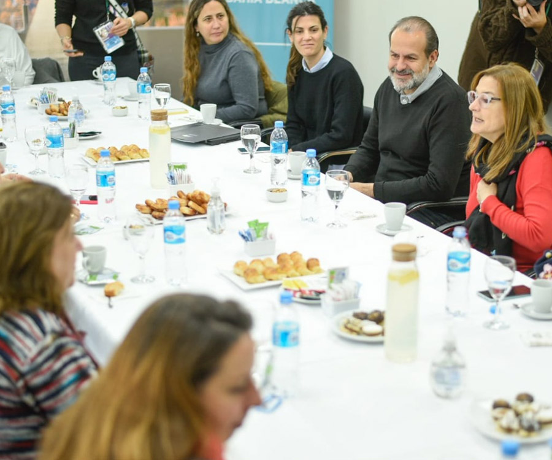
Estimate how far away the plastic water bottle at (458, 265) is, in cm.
194.8
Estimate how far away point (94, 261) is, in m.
2.178
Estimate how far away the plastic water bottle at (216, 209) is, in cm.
251.8
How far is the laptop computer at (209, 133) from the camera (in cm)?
384.2
